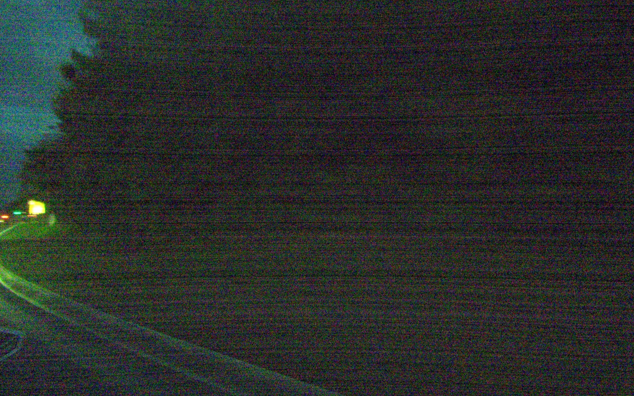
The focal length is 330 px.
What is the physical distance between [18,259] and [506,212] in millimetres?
12780

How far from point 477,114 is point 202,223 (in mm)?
9298

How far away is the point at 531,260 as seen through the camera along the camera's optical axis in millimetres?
5334

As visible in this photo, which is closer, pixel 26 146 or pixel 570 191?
pixel 570 191

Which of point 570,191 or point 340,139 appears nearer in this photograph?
point 570,191

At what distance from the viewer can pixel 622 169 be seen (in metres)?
4.93

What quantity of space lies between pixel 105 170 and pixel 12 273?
11.9 metres

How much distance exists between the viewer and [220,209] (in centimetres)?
1028

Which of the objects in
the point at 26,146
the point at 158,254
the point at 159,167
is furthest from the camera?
the point at 26,146

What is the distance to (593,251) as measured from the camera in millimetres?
5163

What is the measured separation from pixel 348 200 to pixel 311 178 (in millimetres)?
1239

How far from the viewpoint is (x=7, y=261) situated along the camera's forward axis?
912 cm

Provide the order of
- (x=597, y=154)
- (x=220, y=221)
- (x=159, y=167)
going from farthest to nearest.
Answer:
(x=159, y=167) > (x=220, y=221) > (x=597, y=154)

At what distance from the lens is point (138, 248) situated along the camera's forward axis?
14880 millimetres

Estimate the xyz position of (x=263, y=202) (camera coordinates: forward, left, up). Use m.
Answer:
(9.17, 1.47, -0.13)

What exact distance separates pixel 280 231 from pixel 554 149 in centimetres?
651

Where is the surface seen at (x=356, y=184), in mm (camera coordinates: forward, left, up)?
(7710, -933, 295)

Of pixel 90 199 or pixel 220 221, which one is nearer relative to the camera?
pixel 220 221

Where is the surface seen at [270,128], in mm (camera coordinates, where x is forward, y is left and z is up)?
(9172, 1287, 1832)

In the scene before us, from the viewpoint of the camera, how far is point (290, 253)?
7.93 m

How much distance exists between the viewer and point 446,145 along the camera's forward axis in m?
6.79

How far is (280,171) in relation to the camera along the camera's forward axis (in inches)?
364

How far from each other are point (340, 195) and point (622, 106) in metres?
5.31
